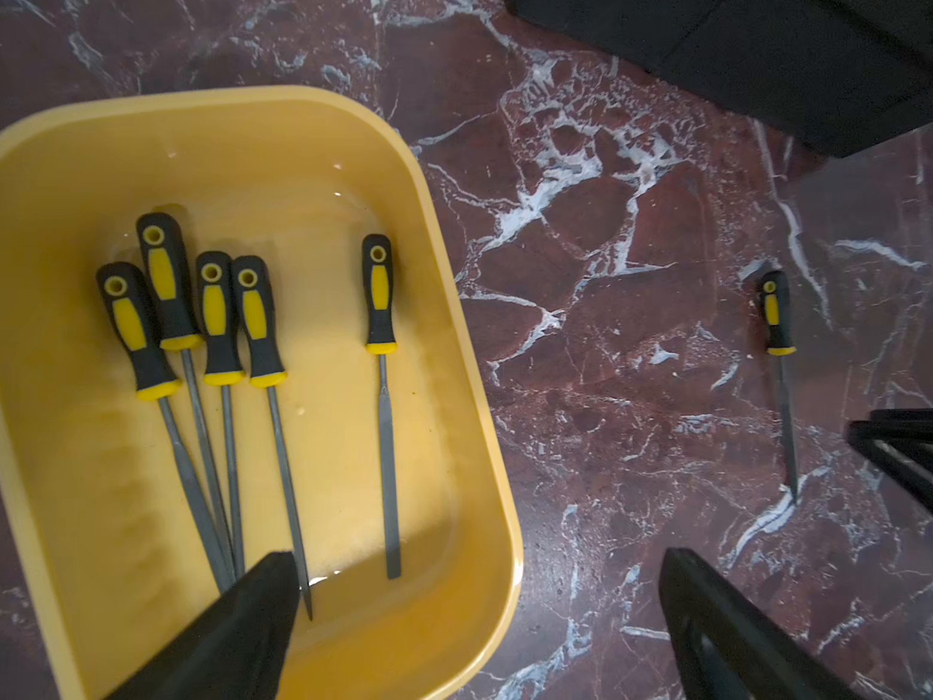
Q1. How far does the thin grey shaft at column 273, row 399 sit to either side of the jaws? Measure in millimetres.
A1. 106 millimetres to the left, more or less.

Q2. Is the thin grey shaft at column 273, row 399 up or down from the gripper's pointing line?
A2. Move down.

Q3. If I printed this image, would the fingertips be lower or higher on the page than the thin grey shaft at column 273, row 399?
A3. The fingertips are lower in the image.

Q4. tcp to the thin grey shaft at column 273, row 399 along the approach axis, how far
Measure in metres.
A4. The thin grey shaft at column 273, row 399: 0.111 metres.

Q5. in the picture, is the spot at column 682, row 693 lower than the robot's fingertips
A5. Yes.

